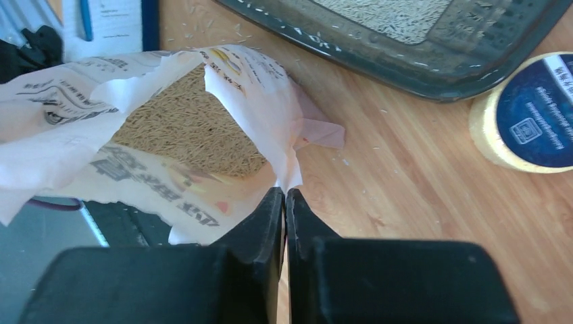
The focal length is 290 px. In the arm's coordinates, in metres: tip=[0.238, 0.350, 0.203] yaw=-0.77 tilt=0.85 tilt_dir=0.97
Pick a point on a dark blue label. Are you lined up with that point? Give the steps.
Dark blue label: at (536, 98)
Where the gripper would land if lowered vertically: (311, 168)
Gap right in the image ~ 0.198 m
Gap up in the image ~ 0.065 m
Image right, in the arm's axes = (cos(yaw), sin(yaw)) = (cos(-0.77), sin(-0.77)) = (0.718, -0.696)
Image up, in the arm's axes = (-sin(yaw), cos(yaw)) = (0.696, 0.718)
Move = gap right * image right + gap up * image up = 0.198 * (0.718, -0.696) + 0.065 * (0.696, 0.718) = (0.187, -0.091) m
Target = tip + move = (0.238, 0.350) + (0.187, -0.091) = (0.425, 0.259) m
Length of the move = sqrt(0.187**2 + (-0.091)**2) = 0.208 m
Lined up (within 0.02 m)? 0.208 >= 0.02, so no
